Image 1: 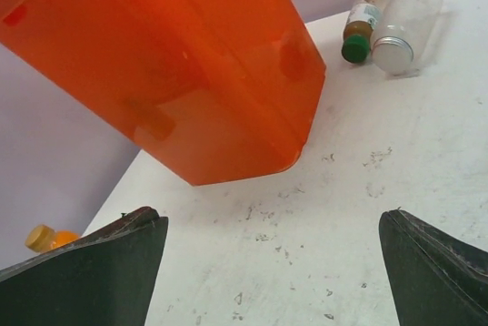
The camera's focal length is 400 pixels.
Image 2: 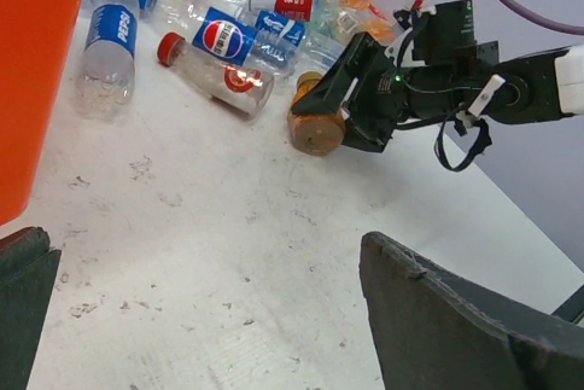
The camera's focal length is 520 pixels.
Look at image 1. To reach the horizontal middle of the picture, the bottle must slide left.
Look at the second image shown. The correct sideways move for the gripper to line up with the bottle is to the left.
